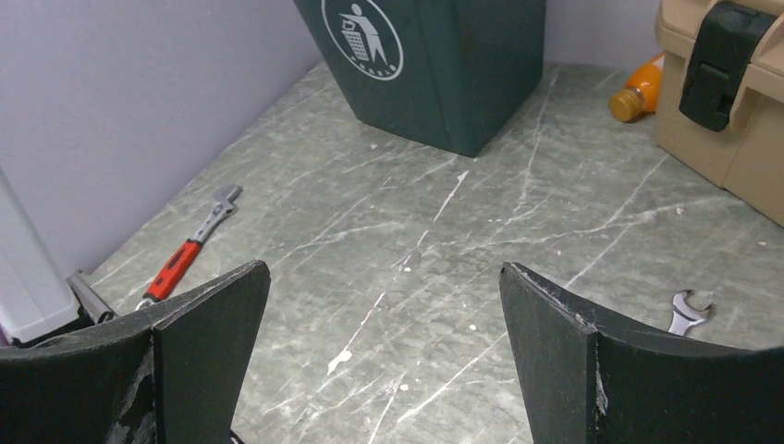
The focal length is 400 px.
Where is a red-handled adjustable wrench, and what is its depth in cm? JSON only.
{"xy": [172, 272], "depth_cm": 59.7}
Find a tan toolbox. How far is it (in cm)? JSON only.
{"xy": [719, 113], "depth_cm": 36.5}
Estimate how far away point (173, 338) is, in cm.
8.8
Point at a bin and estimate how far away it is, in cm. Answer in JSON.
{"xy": [434, 60], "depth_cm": 46.3}
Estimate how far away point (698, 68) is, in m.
0.361
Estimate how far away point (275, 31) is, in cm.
84.5
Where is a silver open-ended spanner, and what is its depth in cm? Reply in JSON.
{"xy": [690, 316], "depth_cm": 37.0}
